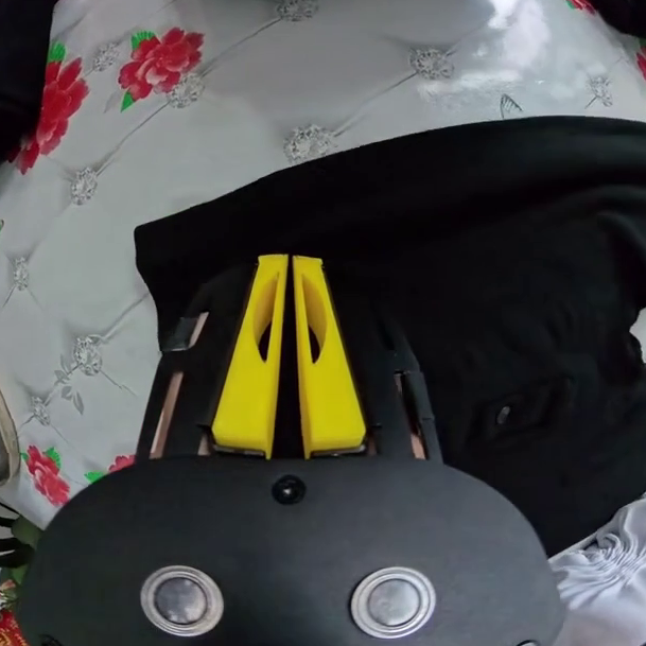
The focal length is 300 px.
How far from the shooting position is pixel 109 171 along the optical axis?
0.20 m

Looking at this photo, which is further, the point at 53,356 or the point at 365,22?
the point at 53,356

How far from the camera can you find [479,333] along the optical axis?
0.21 metres

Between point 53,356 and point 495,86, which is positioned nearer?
point 495,86

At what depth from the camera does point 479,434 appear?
8.77 inches

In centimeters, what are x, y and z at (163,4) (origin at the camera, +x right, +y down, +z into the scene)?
(-17.1, -33.4, 16.7)

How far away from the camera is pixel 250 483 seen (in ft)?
0.18

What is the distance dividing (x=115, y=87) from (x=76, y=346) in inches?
10.35

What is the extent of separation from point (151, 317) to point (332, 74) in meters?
0.25

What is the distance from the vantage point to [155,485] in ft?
0.17

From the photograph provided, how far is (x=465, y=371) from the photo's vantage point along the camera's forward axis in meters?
0.21

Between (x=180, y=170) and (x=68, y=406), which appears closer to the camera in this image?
(x=180, y=170)

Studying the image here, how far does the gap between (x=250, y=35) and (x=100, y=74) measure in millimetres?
176

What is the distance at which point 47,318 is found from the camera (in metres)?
0.23

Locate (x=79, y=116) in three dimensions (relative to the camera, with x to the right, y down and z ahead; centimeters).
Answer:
(-25.5, -20.0, 19.2)

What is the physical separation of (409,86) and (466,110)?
51 millimetres

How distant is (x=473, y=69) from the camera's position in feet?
0.59

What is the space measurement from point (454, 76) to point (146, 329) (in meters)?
0.34

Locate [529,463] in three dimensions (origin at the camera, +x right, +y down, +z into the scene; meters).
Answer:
(0.187, 0.137, 0.227)

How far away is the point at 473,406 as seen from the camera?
21.8 cm

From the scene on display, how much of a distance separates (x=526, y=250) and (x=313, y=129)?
18.8 centimetres
